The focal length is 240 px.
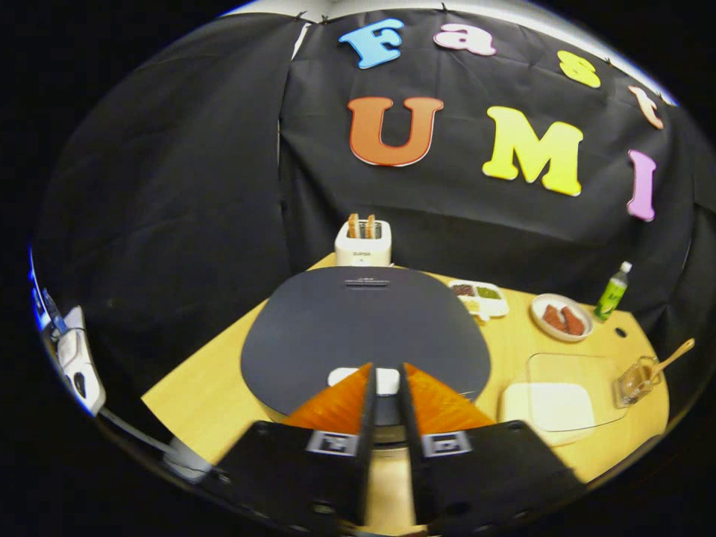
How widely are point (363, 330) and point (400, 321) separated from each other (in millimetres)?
34

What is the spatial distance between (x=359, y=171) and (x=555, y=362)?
77.0cm

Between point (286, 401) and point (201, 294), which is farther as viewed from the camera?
point (201, 294)

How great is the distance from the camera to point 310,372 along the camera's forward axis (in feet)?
0.459

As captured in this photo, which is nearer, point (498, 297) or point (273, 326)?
point (273, 326)

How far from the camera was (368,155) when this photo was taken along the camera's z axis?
67.7 centimetres

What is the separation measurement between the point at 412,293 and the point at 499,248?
587 mm

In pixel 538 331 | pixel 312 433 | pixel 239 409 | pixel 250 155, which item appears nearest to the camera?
pixel 312 433

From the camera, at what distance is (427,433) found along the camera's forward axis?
0.066m

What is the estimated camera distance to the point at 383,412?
108 mm

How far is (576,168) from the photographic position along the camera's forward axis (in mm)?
428

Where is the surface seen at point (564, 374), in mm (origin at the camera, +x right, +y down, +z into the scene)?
(357, 217, 257)

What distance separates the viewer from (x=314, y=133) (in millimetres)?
681

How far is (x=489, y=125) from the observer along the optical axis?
1.660 feet

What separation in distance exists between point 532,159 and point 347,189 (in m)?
0.609

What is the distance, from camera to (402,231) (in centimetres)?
75.9

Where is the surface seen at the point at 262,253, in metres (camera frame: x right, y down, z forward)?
(-0.369, -0.064, 0.862)

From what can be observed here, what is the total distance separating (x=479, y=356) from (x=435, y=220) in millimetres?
626

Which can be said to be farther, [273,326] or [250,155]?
[250,155]

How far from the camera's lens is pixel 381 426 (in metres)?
0.100

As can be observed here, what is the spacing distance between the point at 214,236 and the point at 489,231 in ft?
2.971

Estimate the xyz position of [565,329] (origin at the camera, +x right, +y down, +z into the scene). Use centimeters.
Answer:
(48.4, 16.6, 38.3)

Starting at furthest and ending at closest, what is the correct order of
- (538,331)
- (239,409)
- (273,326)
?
1. (538,331)
2. (239,409)
3. (273,326)
